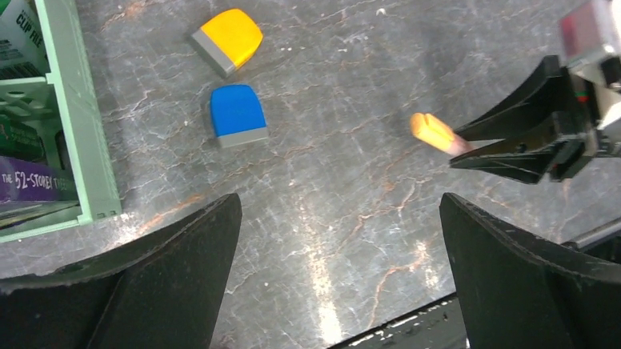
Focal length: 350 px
### If the green tray at (x=46, y=105) slid sideways at a constant speed, which way, right or left, would get it out of the photo later?
Right.

### Which of right or left would make the claim 'the blue block at (x=238, y=121) isn't on the gripper's ___' a lie, judging by the camera view?
Left.

### If this image were spun half a turn, would the gripper appear left of the blue block at (x=238, y=121)?
Yes.

### Nudging the green tray at (x=46, y=105) so it sits nearer the image's vertical centre line means moving it which way, right or left?
Right.

